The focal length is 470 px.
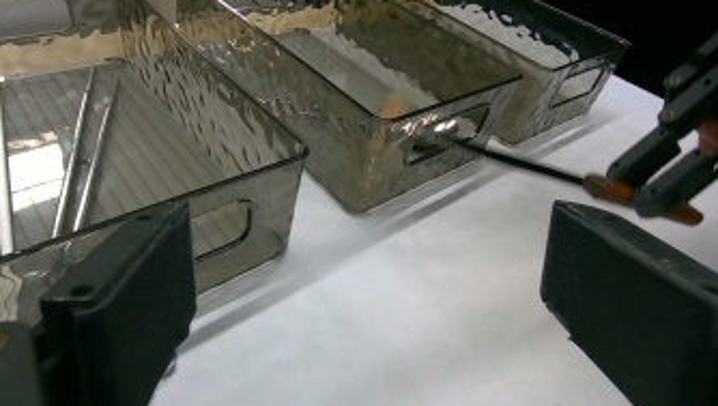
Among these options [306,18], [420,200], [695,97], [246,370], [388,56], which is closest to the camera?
[246,370]

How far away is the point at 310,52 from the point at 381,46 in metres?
0.077

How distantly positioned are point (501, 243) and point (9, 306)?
0.905 feet

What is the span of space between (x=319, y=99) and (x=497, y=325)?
172 millimetres

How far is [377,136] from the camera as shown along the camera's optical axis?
0.270 m

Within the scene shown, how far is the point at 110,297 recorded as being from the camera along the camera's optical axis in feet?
0.208

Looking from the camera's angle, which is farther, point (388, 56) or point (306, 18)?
point (306, 18)

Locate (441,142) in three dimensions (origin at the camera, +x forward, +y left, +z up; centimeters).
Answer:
(33.7, -5.9, 4.3)

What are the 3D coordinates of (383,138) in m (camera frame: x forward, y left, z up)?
(0.271, -0.014, 0.037)

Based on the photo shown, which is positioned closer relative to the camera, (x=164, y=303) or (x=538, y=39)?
(x=164, y=303)

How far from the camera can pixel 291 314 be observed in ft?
0.812

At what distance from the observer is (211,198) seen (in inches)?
7.79

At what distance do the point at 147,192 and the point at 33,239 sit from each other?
6.7 centimetres

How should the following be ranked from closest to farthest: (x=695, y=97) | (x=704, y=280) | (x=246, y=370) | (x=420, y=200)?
(x=704, y=280), (x=246, y=370), (x=695, y=97), (x=420, y=200)

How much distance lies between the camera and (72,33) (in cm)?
35.4

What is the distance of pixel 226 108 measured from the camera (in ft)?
0.918

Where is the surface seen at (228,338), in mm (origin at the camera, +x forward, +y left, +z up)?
(229, 65, -67)

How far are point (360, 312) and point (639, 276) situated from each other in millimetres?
196

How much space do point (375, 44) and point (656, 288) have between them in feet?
1.374

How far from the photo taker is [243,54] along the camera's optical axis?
342mm

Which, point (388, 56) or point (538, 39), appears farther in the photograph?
point (538, 39)

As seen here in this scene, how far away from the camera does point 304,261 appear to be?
0.906ft

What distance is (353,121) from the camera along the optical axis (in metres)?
0.275
